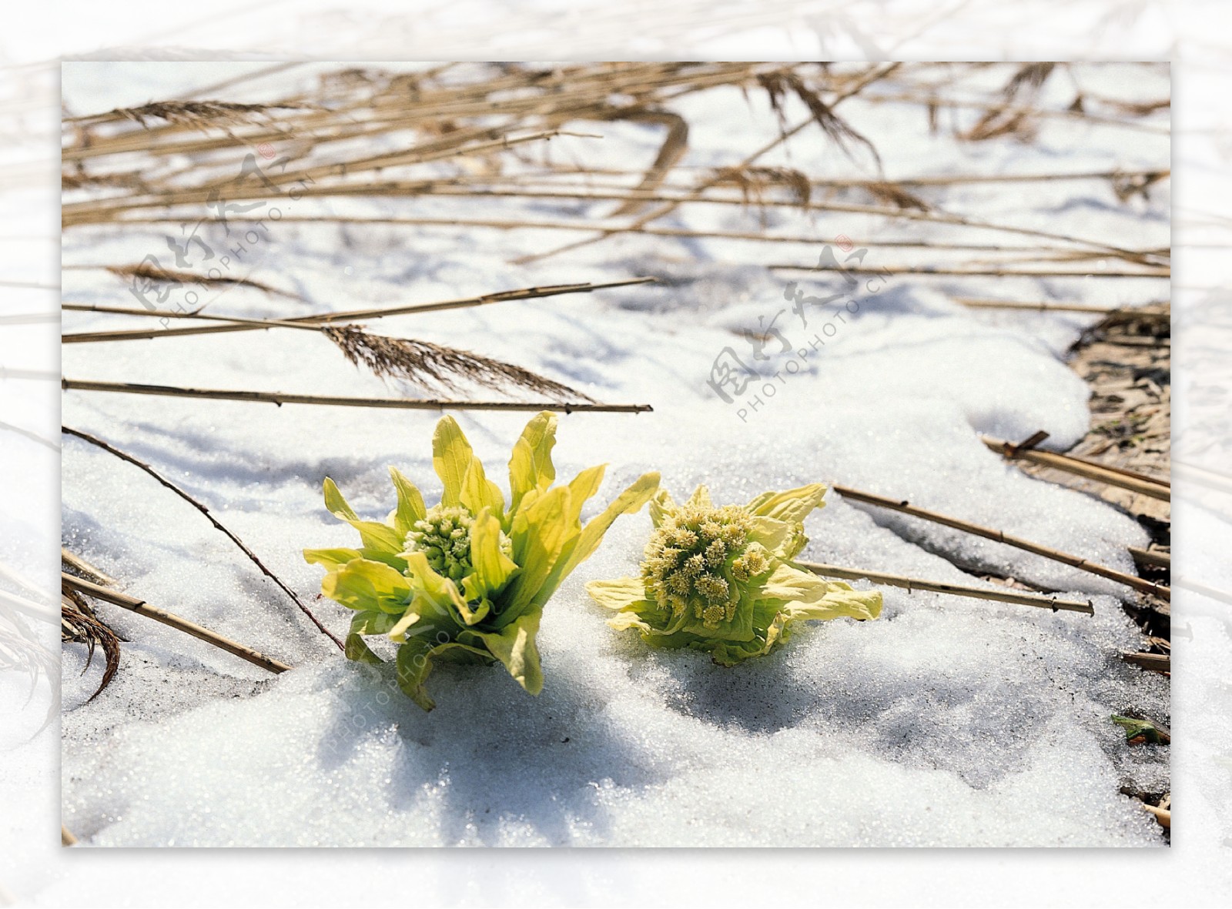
**Question:** Grasp planning: width of the thin dry twig near 1007,539? Tell me briefly.
**Answer:** The thin dry twig near 1007,539: about 4 mm.

**Question:** How wide do my fingers need to spread to hold the green sprout near 467,559? Tell me briefly.
**Answer:** It's about 99 mm across.

**Question:** How far do you reckon the green sprout near 467,559 is from the dried reed stalk near 346,403? Tell me briefly.
**Answer:** I get 95 mm.

